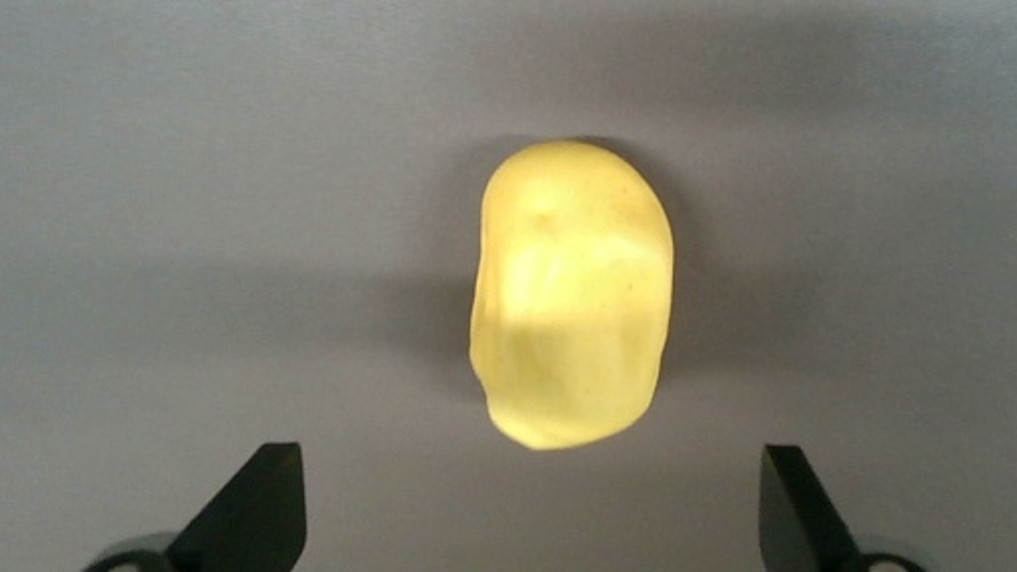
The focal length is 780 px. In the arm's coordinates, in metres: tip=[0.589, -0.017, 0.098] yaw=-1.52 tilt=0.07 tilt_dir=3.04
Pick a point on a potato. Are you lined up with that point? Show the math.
Potato: pixel (571, 295)
Spot straight below the gripper: (547, 399)
Offset right in the picture ≈ 0.008 m
Offset up in the picture ≈ 0.031 m
Picture right, in the arm's axes = (cos(yaw), sin(yaw)) = (cos(-1.52), sin(-1.52)) = (0.051, -0.999)
Picture up, in the arm's axes = (-sin(yaw), cos(yaw)) = (0.999, 0.051)
Move = offset right × picture right + offset up × picture up = 0.008 × (0.051, -0.999) + 0.031 × (0.999, 0.051) = (0.031, -0.006) m
Target = tip + move = (0.589, -0.017) + (0.031, -0.006) = (0.620, -0.023) m
Distance to move = √(0.031² + (-0.006)²) = 0.032 m
Lined up (within 0.02 m)? 0.032 ≥ 0.02, so no
